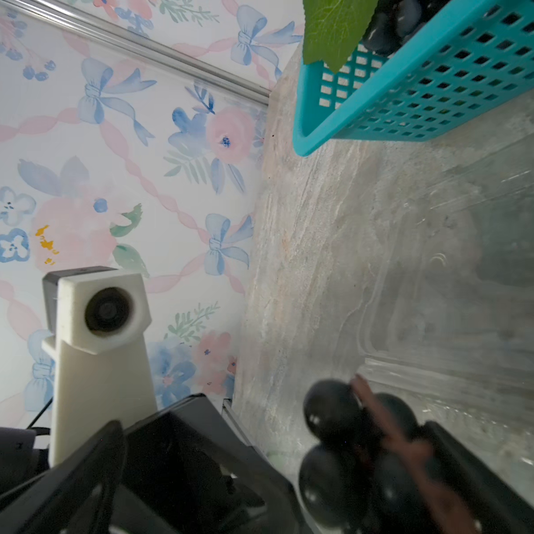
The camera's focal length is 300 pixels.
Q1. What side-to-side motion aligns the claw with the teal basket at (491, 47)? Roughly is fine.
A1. Maybe 10 cm right.

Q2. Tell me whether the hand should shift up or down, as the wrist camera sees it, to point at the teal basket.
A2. Needs to go up.

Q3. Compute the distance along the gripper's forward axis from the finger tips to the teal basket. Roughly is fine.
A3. 11 cm ahead.

